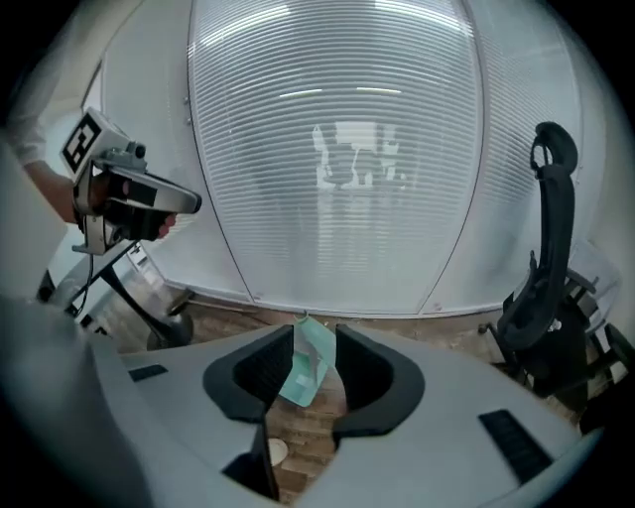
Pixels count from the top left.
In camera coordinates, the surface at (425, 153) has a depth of 374 mm.
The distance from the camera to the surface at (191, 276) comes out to 961 mm.
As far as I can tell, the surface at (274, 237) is 644 mm from the camera.
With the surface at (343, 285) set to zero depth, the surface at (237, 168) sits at -251 mm.
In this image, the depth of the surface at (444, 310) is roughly 747 mm.
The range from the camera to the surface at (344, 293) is 770 mm.
